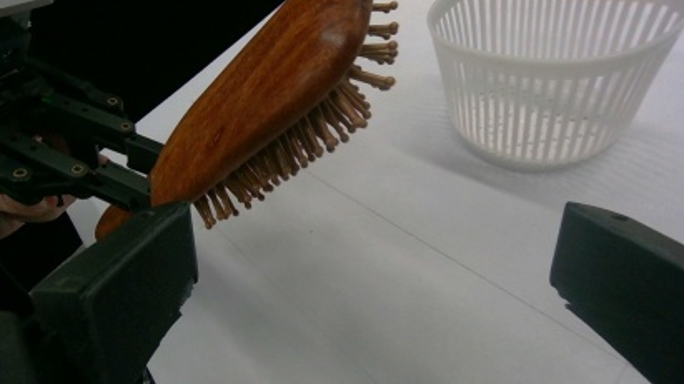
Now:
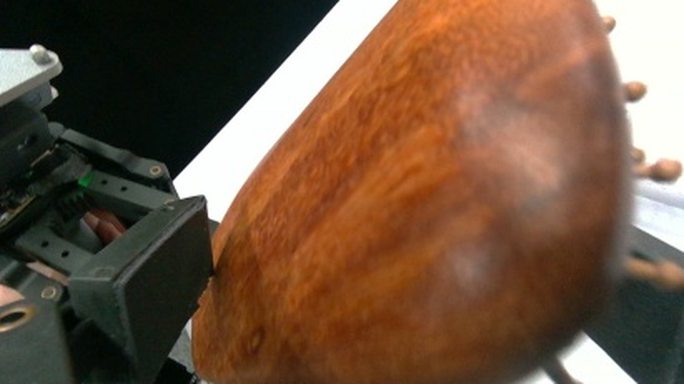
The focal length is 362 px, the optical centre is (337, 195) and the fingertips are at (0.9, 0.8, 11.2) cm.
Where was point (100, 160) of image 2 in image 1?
[64, 85]
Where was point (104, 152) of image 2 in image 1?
[67, 79]
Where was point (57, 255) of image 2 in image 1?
[26, 147]
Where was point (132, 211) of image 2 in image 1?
[89, 131]
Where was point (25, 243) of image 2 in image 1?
out of view
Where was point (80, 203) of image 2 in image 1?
[40, 119]
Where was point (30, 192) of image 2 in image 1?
[2, 96]
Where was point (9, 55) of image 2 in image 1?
out of view
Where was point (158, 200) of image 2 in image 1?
[115, 122]
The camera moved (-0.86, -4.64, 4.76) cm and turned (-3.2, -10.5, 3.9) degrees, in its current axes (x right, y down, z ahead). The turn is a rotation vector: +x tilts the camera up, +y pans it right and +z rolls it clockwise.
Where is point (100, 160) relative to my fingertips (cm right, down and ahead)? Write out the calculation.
Match in image 1: (64, 85)
Lens distortion: small
With the camera's turn undone = (64, 85) rotated by (3.2, 10.5, -3.9) degrees = (146, 91)
Disparity in y = 91 - 160 = -69 px
Pixels from centre = 91 - 195 = -104 px
Depth = (focal length * move down - pixels from centre * move ahead) / disparity = (362 * (-4.64) - (-104) * 4.76) / (-69) = (-1679.68 - (-495.04)) / (-69) = -1184.64 / (-69) = 17.2 cm
Right of the camera = (x - centre x) * depth / focal length = (100 - 337) * 17.2 / 362 = -11.3 cm
Down from the camera = (y - centre y) * depth / focal length = (160 - 195) * 17.2 / 362 = -1.7 cm
Offset = (right, down, depth) - fingertips = (-11.3, -1.7, 17.2) - (0.9, 0.8, 11.2) = (-12.2, -2.5, 6.0) cm
If I closed now, would that point be between the fingertips? no
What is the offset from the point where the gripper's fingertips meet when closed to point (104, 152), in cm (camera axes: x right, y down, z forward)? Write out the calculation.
Match in image 1: (67, 79)
Lens distortion: small
With the camera's turn undone = (67, 79) rotated by (3.2, 10.5, -3.9) degrees = (148, 85)
Disparity in y = 85 - 152 = -67 px
Pixels from centre = 85 - 195 = -110 px
Depth = (focal length * move down - pixels from centre * move ahead) / disparity = (362 * (-4.64) - (-110) * 4.76) / (-67) = (-1679.68 - (-523.6)) / (-67) = -1156.08 / (-67) = 17.3 cm
Right of the camera: about -11.3 cm
Down from the camera: about -2.1 cm
Offset = (right, down, depth) - fingertips = (-11.3, -2.1, 17.3) - (0.9, 0.8, 11.2) = (-12.2, -2.9, 6.1) cm
If I closed now, would that point be between the fingertips? no
